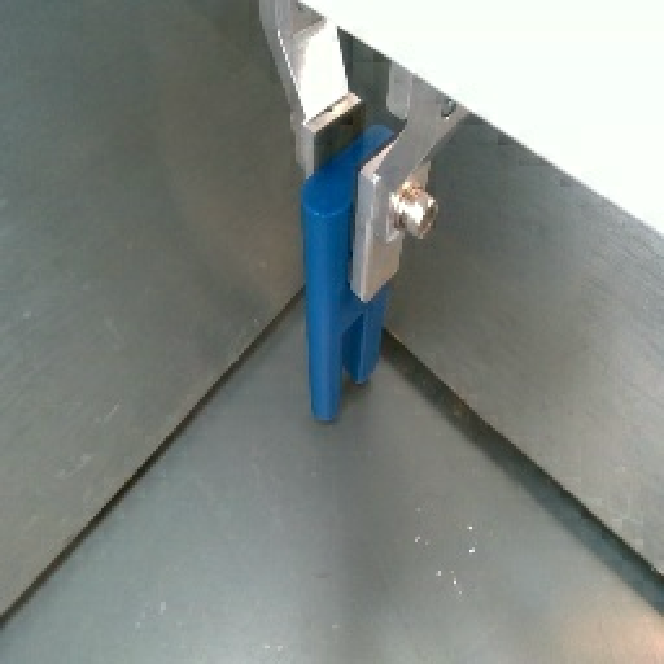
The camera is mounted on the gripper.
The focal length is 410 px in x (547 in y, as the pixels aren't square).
how far the surface at [424, 496] from the surface at [561, 263]
(A) 10.1 centimetres (B) 4.8 centimetres
Answer:
A
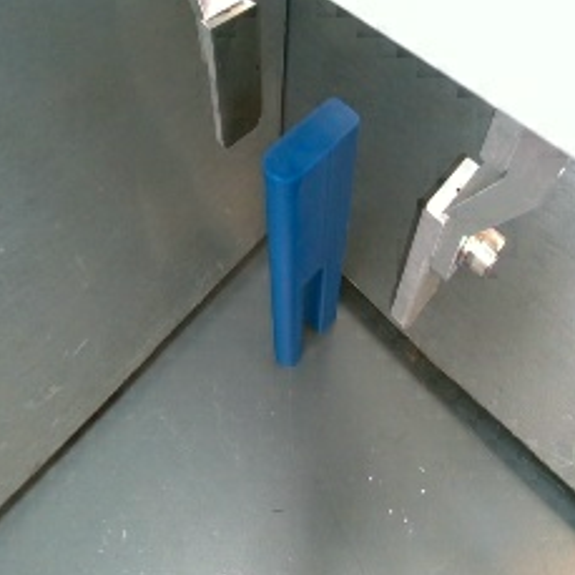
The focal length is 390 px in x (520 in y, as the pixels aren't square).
how far the surface at [327, 274] from the surface at [36, 453]
(A) 32.1 centimetres (B) 6.7 centimetres (C) 14.7 centimetres
Answer:
C
